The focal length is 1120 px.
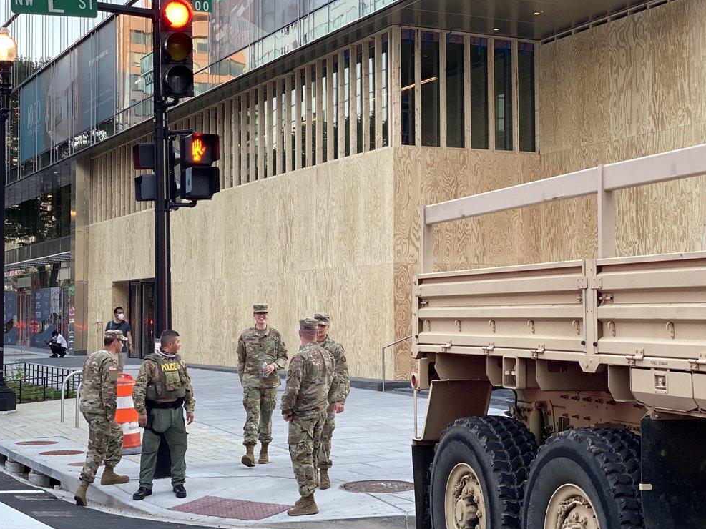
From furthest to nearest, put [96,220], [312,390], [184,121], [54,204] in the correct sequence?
[54,204] → [96,220] → [184,121] → [312,390]

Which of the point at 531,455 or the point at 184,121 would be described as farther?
the point at 184,121

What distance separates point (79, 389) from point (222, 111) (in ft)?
53.7

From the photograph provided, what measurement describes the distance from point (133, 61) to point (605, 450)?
106 feet

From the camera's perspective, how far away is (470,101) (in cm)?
2533

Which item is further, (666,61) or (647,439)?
(666,61)

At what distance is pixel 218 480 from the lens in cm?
1238

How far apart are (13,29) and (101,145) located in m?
14.8

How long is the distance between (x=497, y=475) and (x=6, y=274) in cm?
5269

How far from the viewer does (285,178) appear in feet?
94.3

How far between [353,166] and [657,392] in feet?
68.2

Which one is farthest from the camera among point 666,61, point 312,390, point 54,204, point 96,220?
point 54,204

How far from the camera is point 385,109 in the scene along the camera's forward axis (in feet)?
81.6

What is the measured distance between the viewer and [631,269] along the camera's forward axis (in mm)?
5493

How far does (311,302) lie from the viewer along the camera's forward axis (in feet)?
89.6

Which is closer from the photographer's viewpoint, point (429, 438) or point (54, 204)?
point (429, 438)

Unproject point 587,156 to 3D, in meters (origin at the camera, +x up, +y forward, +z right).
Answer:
(2.32, 24.08, 5.04)

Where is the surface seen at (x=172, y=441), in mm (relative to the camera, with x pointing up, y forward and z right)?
(-1812, 11447, -1852)

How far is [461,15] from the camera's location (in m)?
23.8

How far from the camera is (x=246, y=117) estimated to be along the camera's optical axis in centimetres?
3141

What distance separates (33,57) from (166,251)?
3634cm

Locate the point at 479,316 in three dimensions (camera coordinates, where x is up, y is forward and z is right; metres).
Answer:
(-0.32, 6.91, 0.78)

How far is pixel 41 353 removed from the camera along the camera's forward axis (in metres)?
47.2
